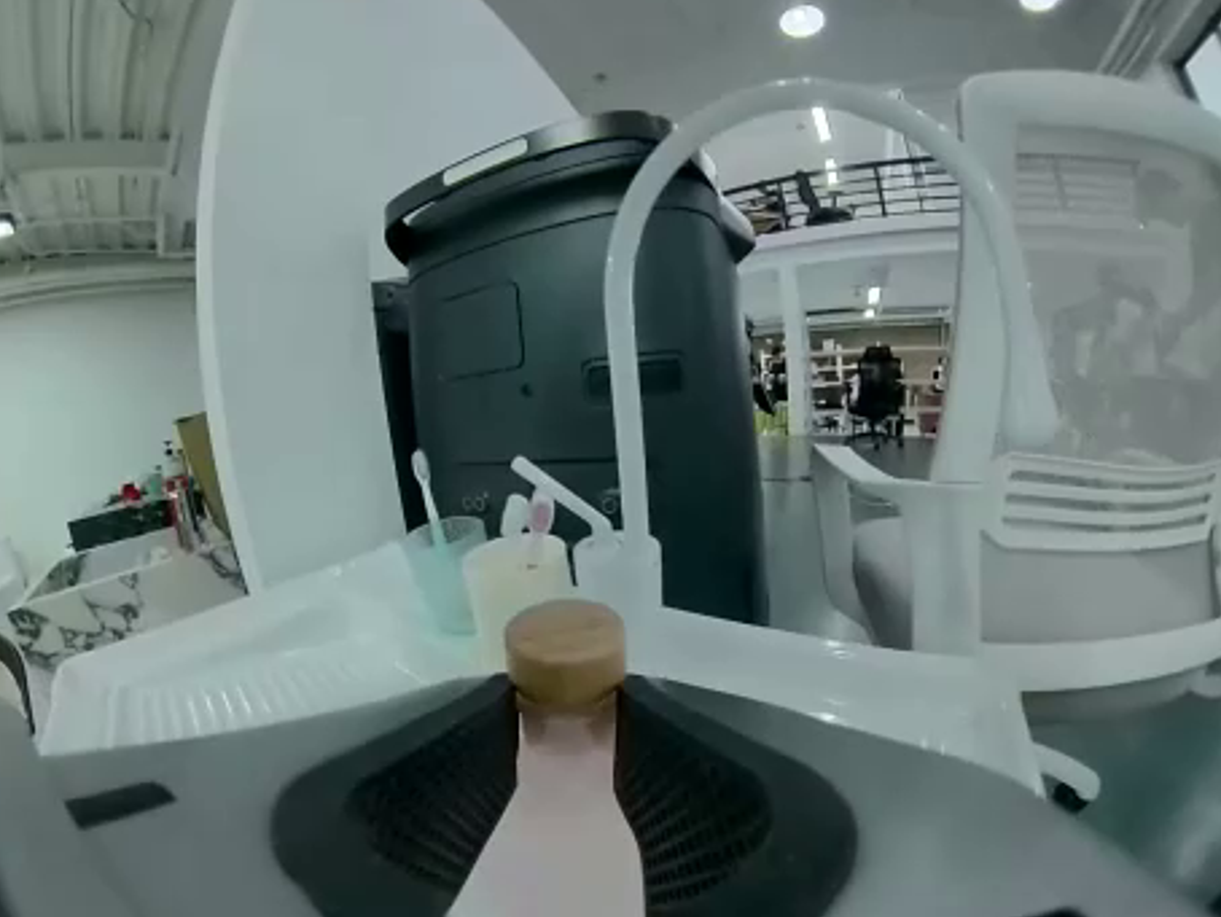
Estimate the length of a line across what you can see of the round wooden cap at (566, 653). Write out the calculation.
True span ~ 3.1 cm
Endpoints: (506, 653), (625, 653)
Apparent span = 625 - 506 = 119 px
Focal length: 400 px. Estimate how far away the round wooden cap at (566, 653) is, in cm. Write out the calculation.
Depth = focal length * true span / apparent span = 400 * 3.1 / 119 = 10.4 cm
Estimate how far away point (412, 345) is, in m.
0.64
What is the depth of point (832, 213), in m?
4.02
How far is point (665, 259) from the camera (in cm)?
45.2
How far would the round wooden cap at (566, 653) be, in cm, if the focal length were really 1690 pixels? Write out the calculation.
Depth = focal length * true span / apparent span = 1690 * 3.1 / 119 = 44.0 cm
